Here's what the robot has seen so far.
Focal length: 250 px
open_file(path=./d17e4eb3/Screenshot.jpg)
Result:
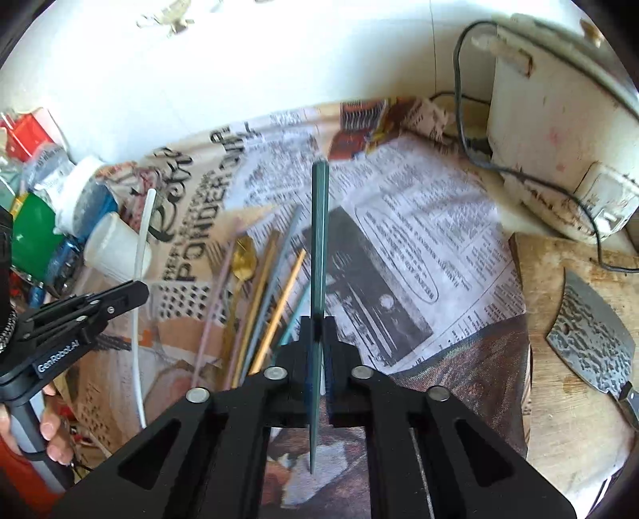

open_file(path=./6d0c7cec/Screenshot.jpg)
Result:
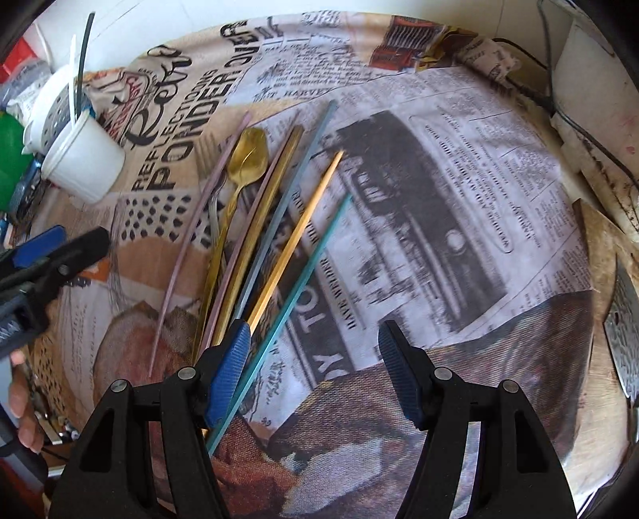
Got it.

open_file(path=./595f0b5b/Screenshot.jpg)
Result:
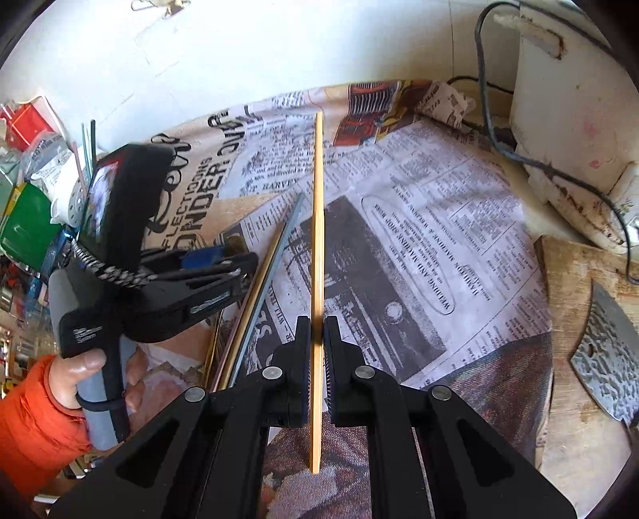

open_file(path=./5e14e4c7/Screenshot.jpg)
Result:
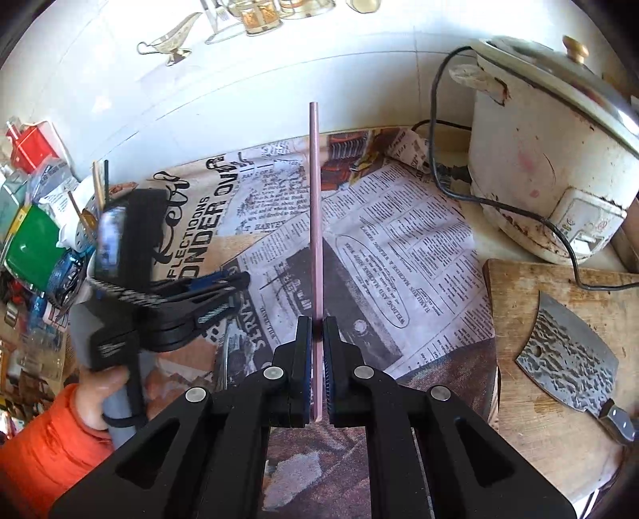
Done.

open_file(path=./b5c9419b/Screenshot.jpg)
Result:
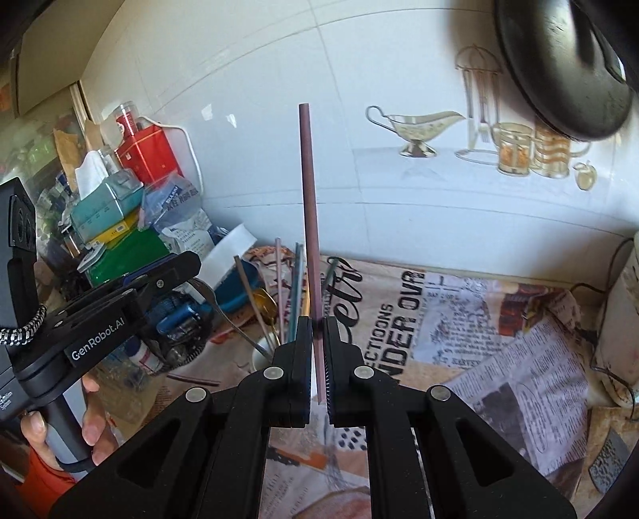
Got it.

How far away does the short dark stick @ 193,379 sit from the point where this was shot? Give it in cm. 41 cm.
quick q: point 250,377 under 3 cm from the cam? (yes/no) No.
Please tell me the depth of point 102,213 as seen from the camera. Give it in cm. 39 cm.
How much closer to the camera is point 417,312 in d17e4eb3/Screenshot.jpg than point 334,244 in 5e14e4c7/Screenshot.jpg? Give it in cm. 9 cm.
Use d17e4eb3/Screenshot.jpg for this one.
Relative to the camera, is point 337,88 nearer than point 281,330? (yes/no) No.
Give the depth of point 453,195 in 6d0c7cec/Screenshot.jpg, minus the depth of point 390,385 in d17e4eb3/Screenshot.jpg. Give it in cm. 8 cm.
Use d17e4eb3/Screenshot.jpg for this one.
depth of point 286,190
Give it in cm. 31 cm.
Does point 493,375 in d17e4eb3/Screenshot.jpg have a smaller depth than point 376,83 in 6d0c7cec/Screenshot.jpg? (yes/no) Yes.
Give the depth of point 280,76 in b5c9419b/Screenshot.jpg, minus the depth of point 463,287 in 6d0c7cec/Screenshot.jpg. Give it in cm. 16 cm.
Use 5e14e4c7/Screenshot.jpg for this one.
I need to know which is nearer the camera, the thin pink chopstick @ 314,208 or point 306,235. The thin pink chopstick @ 314,208.
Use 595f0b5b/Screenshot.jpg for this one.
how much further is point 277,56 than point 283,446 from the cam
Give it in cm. 9 cm.
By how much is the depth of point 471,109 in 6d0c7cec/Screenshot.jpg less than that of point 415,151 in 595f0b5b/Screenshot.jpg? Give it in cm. 7 cm.
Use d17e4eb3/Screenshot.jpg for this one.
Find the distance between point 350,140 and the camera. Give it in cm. 33 cm.
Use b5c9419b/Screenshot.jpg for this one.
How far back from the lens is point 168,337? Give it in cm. 43 cm.
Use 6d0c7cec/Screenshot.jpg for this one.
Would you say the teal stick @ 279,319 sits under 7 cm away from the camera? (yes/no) No.
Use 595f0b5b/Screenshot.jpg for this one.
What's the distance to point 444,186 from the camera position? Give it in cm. 21 cm.
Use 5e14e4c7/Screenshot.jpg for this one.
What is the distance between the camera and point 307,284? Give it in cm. 27 cm.
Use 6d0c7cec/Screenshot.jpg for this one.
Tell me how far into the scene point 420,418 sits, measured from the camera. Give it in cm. 6 cm.
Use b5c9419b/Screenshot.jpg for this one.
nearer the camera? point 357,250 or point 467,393 Point 467,393.
